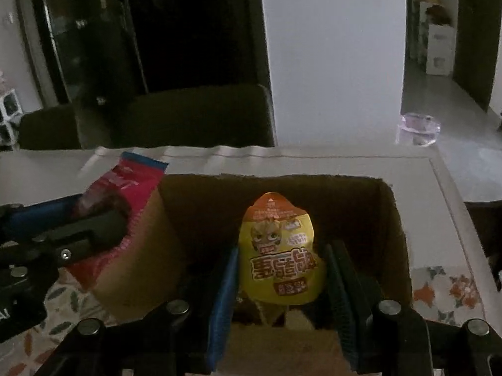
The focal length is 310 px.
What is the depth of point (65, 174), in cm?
61.2
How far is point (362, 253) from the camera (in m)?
0.314
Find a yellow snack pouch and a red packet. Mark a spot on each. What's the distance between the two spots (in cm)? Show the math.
Yellow snack pouch: at (278, 252), depth ~ 10.8 cm
Red packet: at (125, 183), depth ~ 14.1 cm
Gap across the image ~ 8.2 cm
Depth gap = 14.1 - 10.8 = 3.3 cm
Straight-line distance = sqrt(gap across the image**2 + depth gap**2) = sqrt(8.2**2 + 3.3**2) = 8.8 cm
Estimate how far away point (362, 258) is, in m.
0.317
